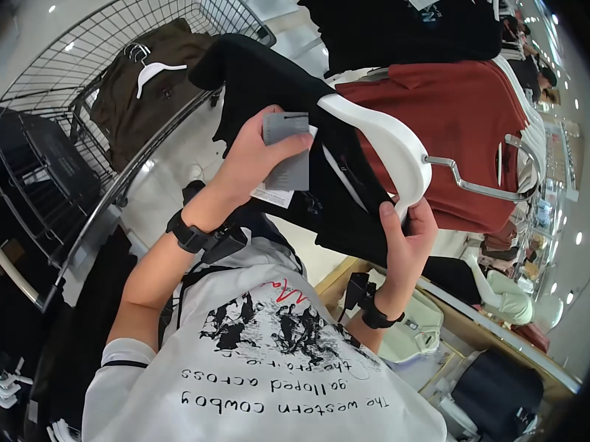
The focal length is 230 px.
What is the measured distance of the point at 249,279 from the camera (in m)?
0.35

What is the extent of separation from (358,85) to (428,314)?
1331 mm

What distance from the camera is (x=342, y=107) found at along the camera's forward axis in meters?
0.18

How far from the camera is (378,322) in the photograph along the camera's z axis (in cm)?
29.8

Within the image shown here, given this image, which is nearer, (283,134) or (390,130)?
(390,130)

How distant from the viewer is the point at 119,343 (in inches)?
6.81

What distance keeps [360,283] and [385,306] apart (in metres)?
0.05

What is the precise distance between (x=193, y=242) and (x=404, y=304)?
11.11 inches

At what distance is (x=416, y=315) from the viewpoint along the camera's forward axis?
1.18 meters

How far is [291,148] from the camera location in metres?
0.23

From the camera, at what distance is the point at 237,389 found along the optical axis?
0.15 metres

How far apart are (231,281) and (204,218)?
13.3cm

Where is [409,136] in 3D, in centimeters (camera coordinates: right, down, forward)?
(9.2, -6.7, 15.4)

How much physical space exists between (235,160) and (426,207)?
0.719 ft

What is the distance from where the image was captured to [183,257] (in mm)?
277

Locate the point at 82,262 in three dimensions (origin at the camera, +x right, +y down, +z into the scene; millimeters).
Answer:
(-1218, 241, 856)

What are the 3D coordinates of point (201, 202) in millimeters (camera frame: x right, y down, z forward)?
(-102, -21, 233)

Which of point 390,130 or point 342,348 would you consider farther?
point 342,348

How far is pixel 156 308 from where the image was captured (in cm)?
25.6

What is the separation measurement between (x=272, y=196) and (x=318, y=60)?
5.506ft
